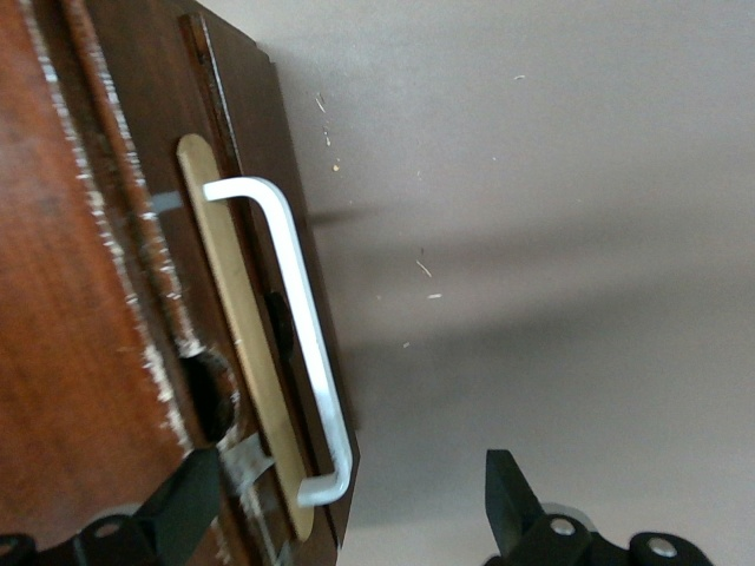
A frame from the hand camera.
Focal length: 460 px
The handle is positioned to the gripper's left.
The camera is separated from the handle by 22.3 centimetres.
